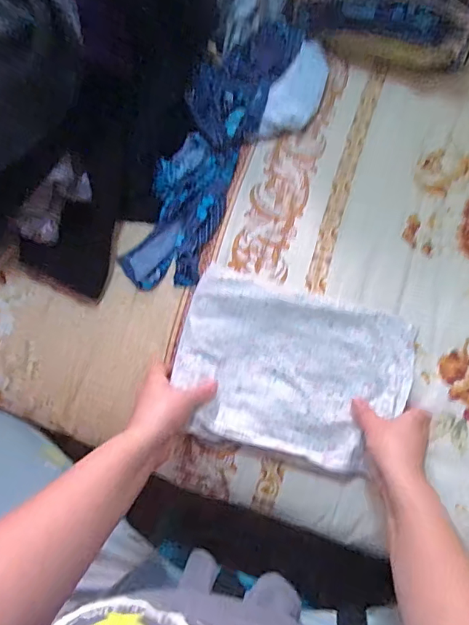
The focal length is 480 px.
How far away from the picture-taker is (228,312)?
0.56 m

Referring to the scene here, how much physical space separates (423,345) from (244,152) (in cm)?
34.3

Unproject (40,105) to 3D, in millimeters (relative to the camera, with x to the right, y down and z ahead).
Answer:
(-208, -222, 517)

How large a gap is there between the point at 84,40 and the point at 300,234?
0.33m

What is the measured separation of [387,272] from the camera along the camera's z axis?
0.61 metres

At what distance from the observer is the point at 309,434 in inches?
20.68

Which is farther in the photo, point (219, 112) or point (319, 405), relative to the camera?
point (219, 112)

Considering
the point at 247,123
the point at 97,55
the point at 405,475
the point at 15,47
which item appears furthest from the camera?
the point at 247,123

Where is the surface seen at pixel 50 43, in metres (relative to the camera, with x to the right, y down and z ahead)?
(-0.188, -0.275, 0.491)

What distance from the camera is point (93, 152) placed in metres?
0.56

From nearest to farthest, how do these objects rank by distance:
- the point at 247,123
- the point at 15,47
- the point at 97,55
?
the point at 15,47 < the point at 97,55 < the point at 247,123

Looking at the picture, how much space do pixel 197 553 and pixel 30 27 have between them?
551 mm

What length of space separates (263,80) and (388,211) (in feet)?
0.82

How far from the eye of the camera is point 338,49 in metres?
0.72

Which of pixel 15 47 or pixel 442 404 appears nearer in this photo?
pixel 15 47

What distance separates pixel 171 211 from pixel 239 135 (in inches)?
5.82

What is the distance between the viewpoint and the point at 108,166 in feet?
1.90

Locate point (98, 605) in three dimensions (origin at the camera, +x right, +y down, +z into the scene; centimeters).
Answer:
(-7.9, 17.1, 28.1)

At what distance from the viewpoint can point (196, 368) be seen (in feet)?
1.76

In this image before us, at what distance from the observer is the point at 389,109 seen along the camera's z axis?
2.279 ft

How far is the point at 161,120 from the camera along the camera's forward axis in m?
0.62

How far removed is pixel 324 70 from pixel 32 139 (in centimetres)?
41.6
